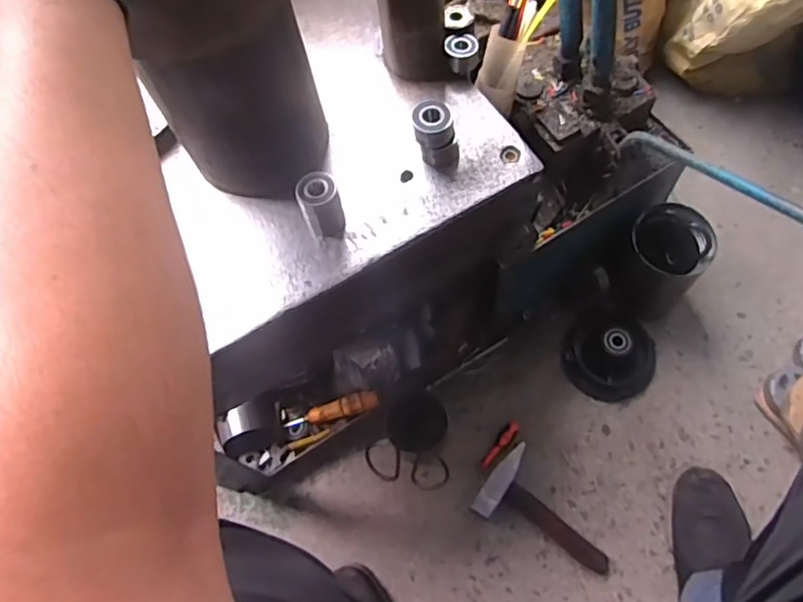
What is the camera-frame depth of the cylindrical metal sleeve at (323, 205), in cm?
52.5
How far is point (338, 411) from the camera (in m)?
0.87
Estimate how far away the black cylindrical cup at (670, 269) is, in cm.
92.9
